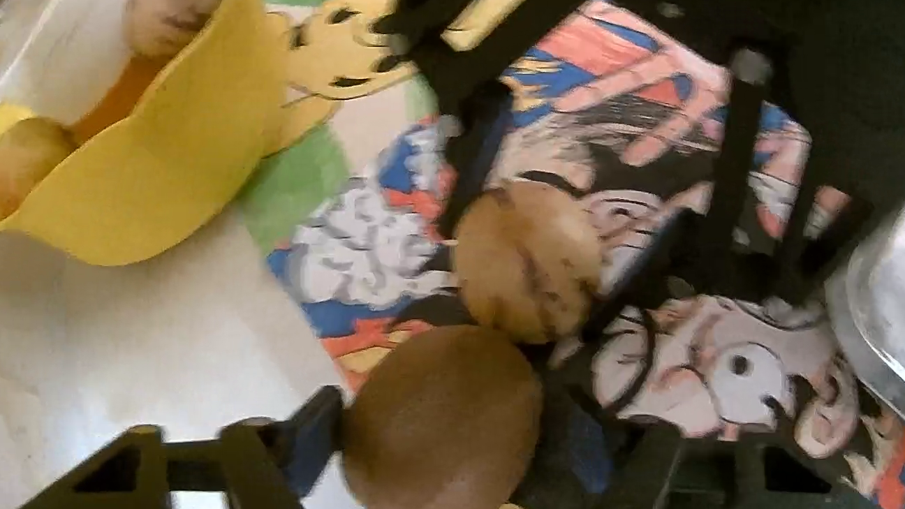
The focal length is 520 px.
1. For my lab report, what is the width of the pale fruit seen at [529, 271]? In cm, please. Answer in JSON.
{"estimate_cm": 4.6}
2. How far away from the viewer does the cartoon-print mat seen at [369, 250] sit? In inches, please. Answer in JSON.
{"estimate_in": 8.3}
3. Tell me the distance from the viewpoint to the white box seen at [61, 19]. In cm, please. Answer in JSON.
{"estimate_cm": 14.2}
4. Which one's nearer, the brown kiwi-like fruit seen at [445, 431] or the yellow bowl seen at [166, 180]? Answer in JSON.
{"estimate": "brown kiwi-like fruit"}
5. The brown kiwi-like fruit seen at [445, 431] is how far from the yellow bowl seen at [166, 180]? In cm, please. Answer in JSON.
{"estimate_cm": 15.9}
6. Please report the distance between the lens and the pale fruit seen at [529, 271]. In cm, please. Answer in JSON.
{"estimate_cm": 14.3}
